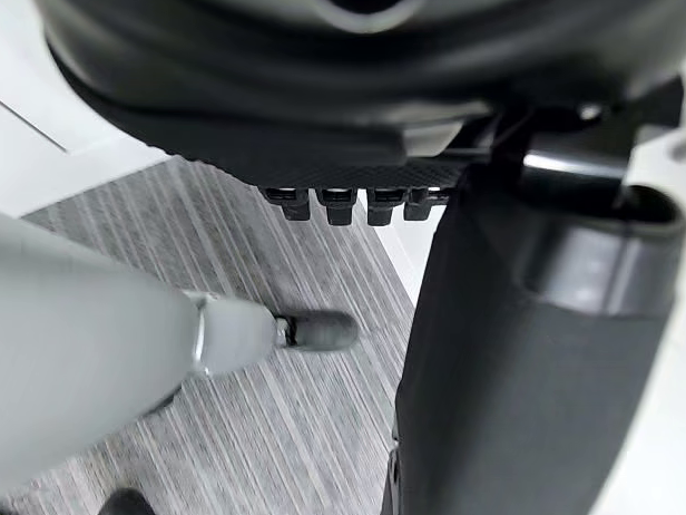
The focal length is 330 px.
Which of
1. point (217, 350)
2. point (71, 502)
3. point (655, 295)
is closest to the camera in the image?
point (655, 295)

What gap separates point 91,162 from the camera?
1.821 feet

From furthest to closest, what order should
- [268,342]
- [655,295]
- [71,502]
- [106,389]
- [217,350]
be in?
[71,502]
[268,342]
[217,350]
[106,389]
[655,295]

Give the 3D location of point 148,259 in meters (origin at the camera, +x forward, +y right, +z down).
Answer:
(0.585, -0.329, 0.004)

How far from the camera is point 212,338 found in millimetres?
264

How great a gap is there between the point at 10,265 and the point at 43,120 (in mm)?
469

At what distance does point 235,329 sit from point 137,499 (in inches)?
16.93

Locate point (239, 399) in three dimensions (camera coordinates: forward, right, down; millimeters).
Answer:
(554, -170, 237)

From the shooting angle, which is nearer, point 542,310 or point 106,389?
point 542,310

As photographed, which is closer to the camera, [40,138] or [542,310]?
[542,310]

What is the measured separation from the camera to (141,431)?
539 millimetres

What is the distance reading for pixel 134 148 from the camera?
0.569 metres

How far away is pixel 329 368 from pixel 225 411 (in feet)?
0.598

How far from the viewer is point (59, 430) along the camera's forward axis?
0.126 meters

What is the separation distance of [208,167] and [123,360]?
0.528 m

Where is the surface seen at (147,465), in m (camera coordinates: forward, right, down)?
(0.532, -0.310, 0.331)

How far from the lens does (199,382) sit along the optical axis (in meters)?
0.554

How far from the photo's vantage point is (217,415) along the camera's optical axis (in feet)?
1.800

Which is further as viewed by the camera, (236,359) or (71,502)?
(71,502)

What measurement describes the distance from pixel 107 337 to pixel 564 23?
17.6 centimetres

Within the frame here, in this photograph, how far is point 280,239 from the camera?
1.979ft

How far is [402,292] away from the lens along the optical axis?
0.600 meters

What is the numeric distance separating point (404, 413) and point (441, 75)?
59mm
